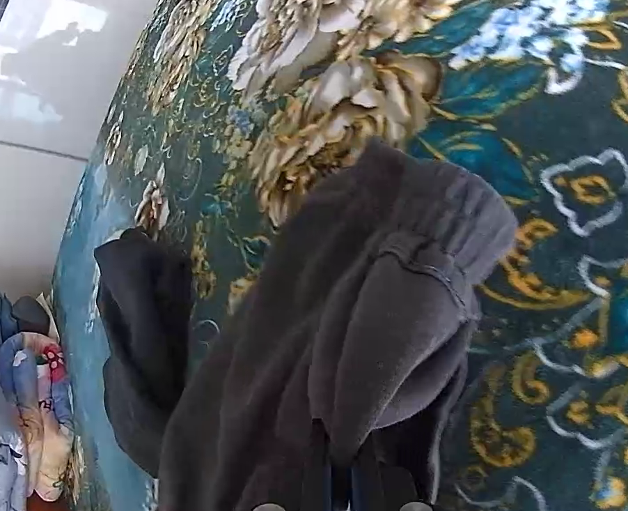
**What's the distance to the spot at pixel (265,141) from the camera position? Reply in plain English.**
The camera is 48.5 centimeters from the spot at pixel (265,141).

**From the spot at pixel (590,210), how far is the spot at pixel (265,141)? Reply in plain English.**
Approximately 36.6 centimeters.

**At what distance from the camera does the spot at pixel (569,397) appear? Reply in plain English.**
I'd say 19.6 centimeters.

**Depth-wise, which is further back, the spot at pixel (276,99) or the spot at pixel (605,388)? Reply in plain English.**
The more distant is the spot at pixel (276,99).

**Tell me the distance from the viewpoint to the spot at pixel (208,173). Reply in plain English.**
58.6 centimeters, roughly.

